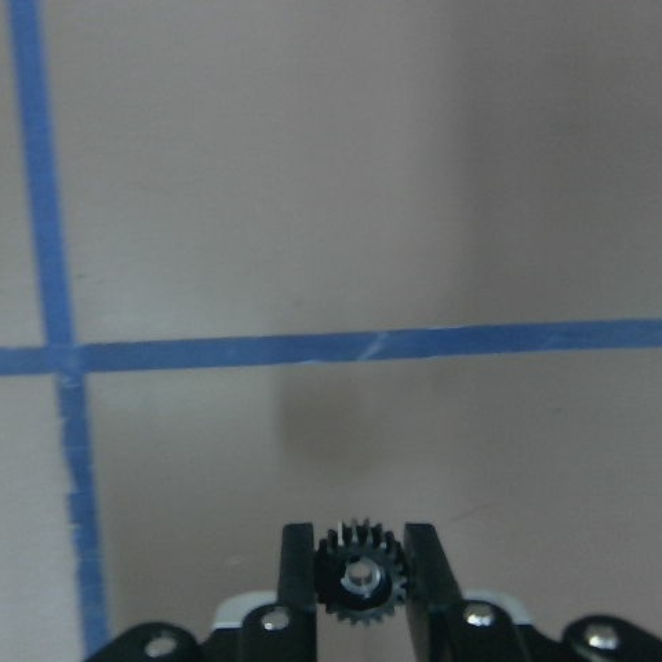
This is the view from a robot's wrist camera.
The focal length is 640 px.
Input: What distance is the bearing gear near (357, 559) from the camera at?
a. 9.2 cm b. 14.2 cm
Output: b
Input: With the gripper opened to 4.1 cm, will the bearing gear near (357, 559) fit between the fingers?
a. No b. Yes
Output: b
